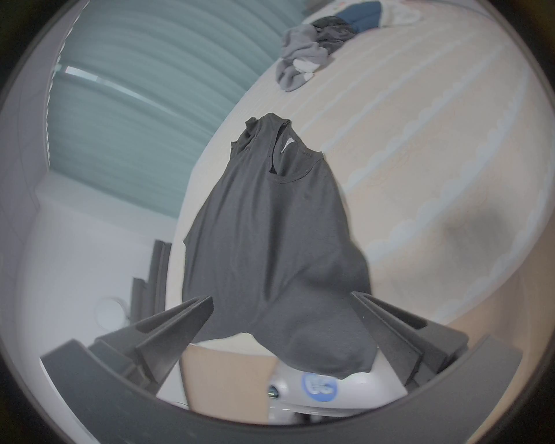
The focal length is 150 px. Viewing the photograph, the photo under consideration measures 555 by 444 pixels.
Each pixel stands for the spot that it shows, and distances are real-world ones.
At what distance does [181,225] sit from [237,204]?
0.710 m

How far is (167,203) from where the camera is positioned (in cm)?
214.8

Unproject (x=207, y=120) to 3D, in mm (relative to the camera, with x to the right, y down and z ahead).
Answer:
(-728, -1064, 1310)

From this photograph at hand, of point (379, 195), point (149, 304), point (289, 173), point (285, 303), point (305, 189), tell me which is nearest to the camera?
point (379, 195)

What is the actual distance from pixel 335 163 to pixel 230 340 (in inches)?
12.90

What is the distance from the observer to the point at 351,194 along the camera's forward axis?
15.1cm

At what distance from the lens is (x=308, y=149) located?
0.210m

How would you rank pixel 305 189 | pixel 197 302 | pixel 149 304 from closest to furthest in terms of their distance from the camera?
pixel 197 302 → pixel 305 189 → pixel 149 304

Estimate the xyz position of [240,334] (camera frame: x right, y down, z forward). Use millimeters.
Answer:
(-58, 179, 202)

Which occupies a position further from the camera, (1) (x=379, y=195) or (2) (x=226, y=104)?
(2) (x=226, y=104)

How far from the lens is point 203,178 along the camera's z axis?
0.765m

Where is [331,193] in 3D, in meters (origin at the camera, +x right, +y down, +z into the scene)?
(0.062, -0.033, 0.165)

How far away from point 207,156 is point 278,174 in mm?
922

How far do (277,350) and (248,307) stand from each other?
7.1 cm

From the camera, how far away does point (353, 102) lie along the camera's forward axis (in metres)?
0.179

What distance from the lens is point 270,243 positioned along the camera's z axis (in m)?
0.204

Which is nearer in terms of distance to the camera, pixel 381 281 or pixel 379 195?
pixel 381 281

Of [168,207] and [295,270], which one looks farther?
[168,207]

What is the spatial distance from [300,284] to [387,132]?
19.9 centimetres

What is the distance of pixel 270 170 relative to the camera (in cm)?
26.5

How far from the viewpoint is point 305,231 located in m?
0.175

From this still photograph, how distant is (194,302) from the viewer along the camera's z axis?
7.6 cm

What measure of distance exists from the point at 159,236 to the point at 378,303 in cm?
285.2
